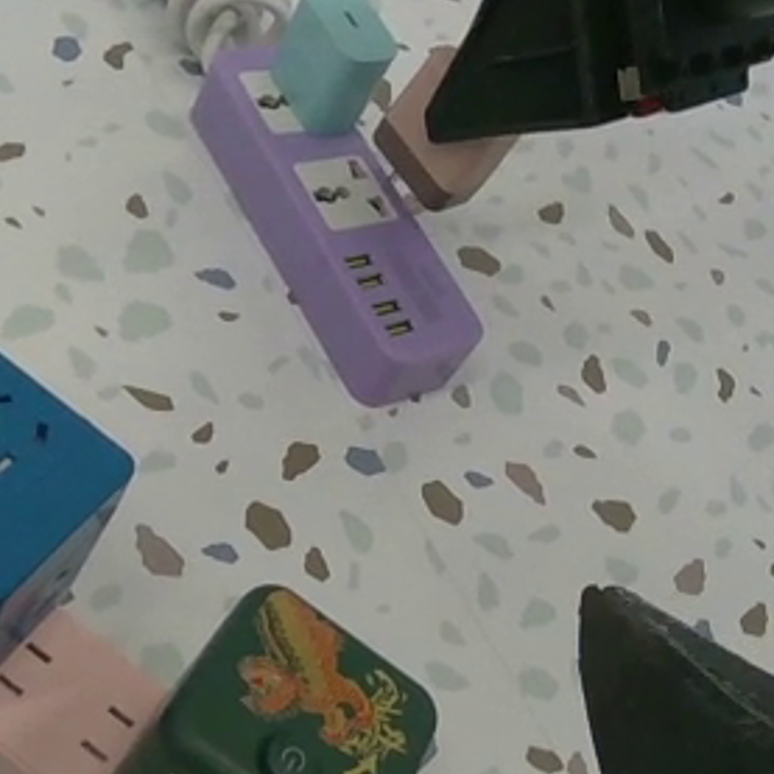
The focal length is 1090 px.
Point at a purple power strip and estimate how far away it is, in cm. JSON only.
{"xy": [387, 305], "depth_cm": 40.4}
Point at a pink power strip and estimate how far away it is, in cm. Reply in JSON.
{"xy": [43, 733], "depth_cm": 27.7}
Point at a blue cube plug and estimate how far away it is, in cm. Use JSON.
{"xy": [336, 48], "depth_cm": 40.5}
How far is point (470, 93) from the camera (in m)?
0.366
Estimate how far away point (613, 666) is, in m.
0.132
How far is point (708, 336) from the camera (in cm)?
51.4
